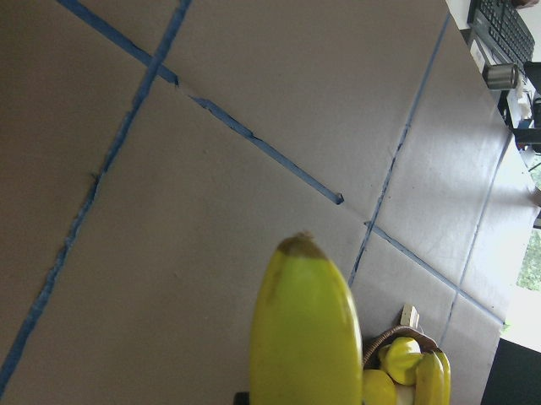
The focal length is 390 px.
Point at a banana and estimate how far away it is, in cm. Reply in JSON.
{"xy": [305, 339], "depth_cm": 11.9}
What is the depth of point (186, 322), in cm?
38.5
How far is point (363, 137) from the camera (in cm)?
51.4
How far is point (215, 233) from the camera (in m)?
0.392
